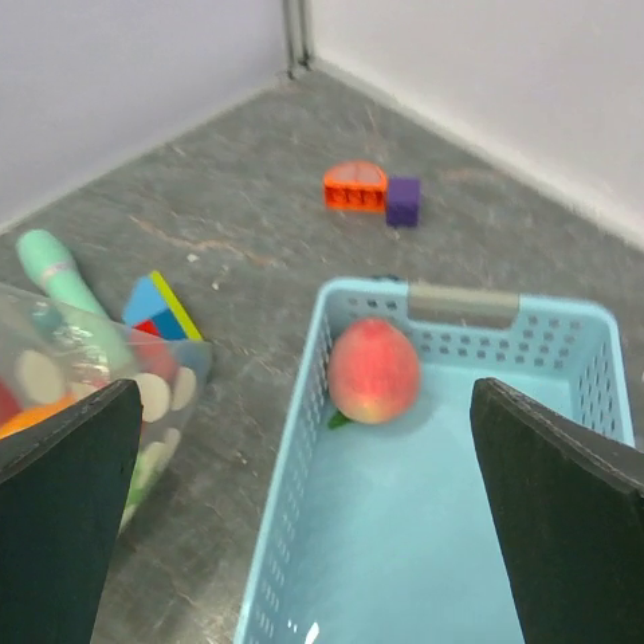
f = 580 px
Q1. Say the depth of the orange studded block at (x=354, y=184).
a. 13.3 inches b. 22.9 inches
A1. b

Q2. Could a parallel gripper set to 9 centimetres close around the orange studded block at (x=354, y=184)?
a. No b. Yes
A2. b

